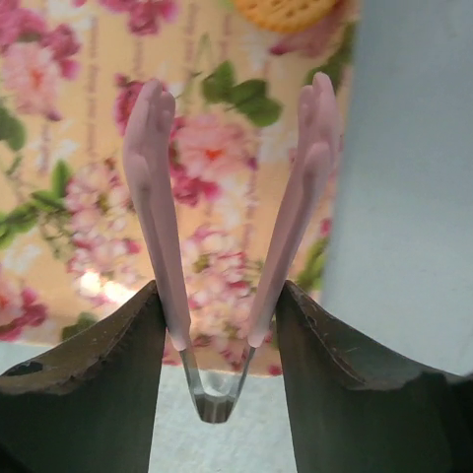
Measured sideways from the fingers, the position of the floral tray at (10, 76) is 9.8 cm to the left.
In the left-right direction, the yellow biscuit is displaced from the claw by 2.9 cm to the right.
Along the gripper's pointing direction, the floral tray lies ahead of the fingertips by 10.3 cm.
